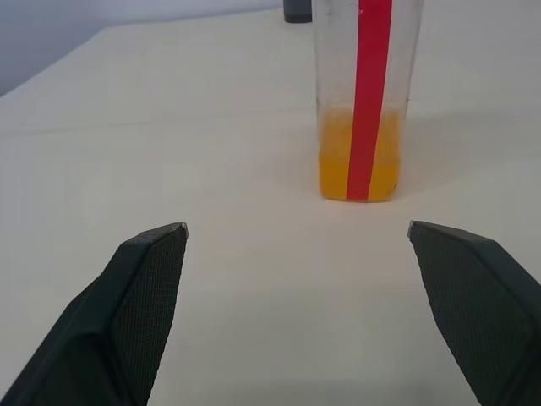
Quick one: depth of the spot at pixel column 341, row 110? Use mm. approx. 165 millimeters
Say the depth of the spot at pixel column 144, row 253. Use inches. approx. 2.9 inches
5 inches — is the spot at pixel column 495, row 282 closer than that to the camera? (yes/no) yes
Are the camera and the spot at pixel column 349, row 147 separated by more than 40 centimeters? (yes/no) no
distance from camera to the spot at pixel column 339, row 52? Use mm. approx. 149 millimeters
